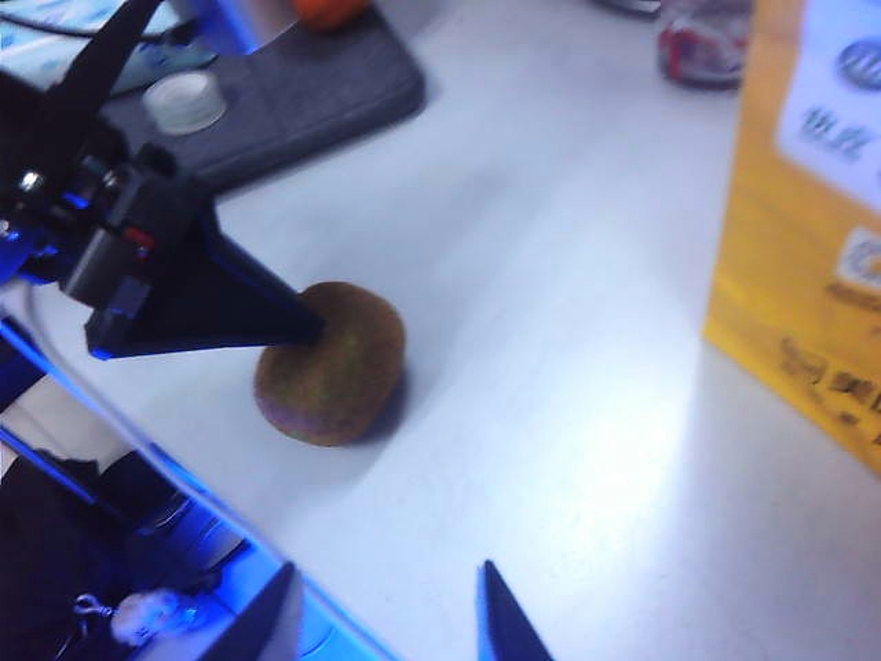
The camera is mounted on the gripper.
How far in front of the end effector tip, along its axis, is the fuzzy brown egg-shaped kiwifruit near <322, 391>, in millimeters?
About 137mm, forward only.
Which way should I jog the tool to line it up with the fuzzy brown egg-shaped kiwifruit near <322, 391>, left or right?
Left.
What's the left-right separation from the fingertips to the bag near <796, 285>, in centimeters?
12.1cm to the right, approximately.
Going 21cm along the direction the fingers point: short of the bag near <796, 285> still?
No
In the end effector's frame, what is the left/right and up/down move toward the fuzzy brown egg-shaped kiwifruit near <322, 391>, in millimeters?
Move 44mm to the left and 70mm down.
